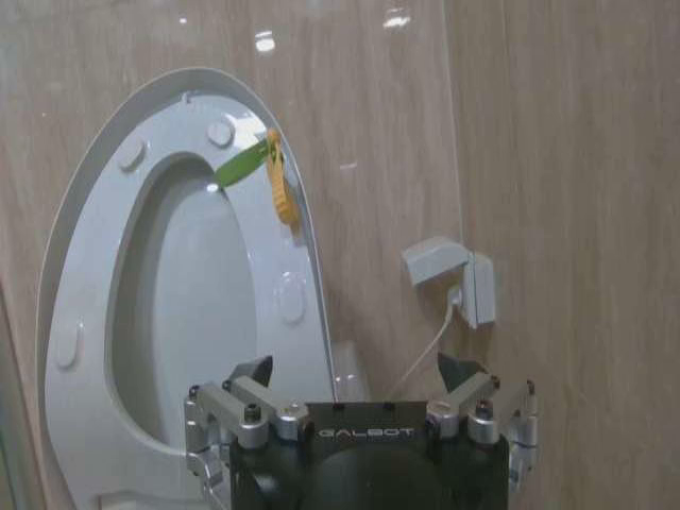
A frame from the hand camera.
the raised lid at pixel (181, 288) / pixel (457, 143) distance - 0.585m
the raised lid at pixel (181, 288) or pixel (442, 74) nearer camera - the raised lid at pixel (181, 288)
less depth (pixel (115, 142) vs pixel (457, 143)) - pixel (115, 142)
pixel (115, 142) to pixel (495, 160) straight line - 0.607m
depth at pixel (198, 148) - 0.486m
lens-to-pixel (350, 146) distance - 0.764m
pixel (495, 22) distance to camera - 0.530m
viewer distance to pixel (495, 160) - 0.579m
